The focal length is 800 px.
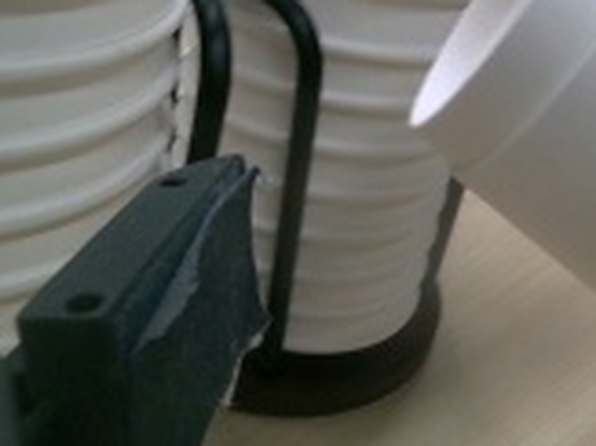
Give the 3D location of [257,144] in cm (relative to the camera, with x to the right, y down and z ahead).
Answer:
(-1.0, -2.1, 21.1)

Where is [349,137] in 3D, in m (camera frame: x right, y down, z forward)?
(0.014, -0.022, 0.208)

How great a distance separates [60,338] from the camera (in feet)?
0.233

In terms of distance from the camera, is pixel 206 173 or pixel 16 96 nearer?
pixel 206 173

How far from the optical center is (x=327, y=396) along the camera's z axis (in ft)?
0.811

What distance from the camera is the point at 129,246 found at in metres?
0.082

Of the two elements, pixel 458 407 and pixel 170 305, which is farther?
pixel 458 407

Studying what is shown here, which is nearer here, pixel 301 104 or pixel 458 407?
pixel 301 104

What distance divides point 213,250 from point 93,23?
0.064 metres

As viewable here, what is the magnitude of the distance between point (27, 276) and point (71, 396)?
0.303 feet

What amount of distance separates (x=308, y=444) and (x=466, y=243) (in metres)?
0.130

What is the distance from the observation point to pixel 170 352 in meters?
0.079

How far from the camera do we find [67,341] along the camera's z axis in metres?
0.071

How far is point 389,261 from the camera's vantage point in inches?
9.41

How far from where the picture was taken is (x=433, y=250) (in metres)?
0.266

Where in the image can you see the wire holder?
(298, 169)

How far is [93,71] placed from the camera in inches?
5.63

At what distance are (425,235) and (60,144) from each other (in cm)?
13.4
